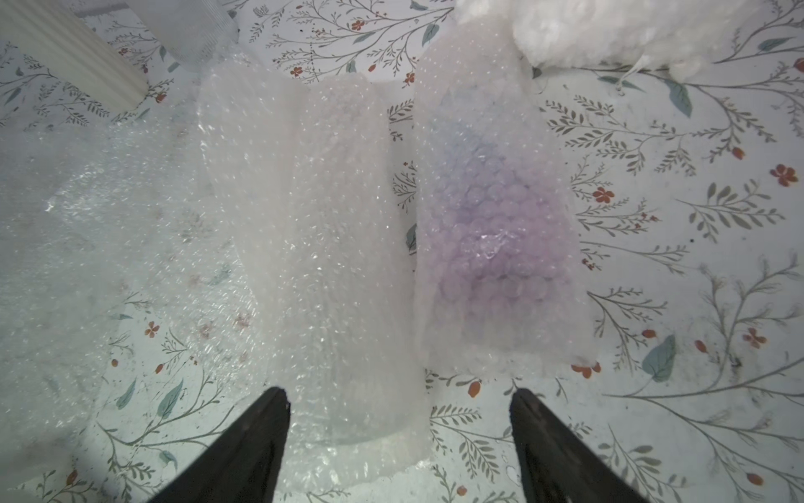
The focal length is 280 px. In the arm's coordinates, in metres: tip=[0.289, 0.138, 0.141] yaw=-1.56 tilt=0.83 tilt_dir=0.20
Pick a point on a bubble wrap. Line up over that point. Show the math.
Bubble wrap: pixel (492, 208)
Going straight down, the gripper lands at: (433, 379)
Gap right in the picture ≈ 0.042 m
Gap up in the picture ≈ 0.082 m
Picture right, in the arm's axes = (cos(yaw), sin(yaw)) = (cos(-1.56), sin(-1.56)) = (0.011, -1.000)
Picture up, in the arm's axes = (-sin(yaw), cos(yaw)) = (1.000, 0.011)
Move = gap right × picture right + gap up × picture up = 0.042 × (0.011, -1.000) + 0.082 × (1.000, 0.011) = (0.082, -0.041) m
Target = tip + move = (0.289, 0.138) + (0.082, -0.041) = (0.371, 0.097) m
Length of the move = √(0.082² + (-0.041)²) = 0.092 m
Lined up before the move (within 0.02 m)? 0.092 ≥ 0.02, so no
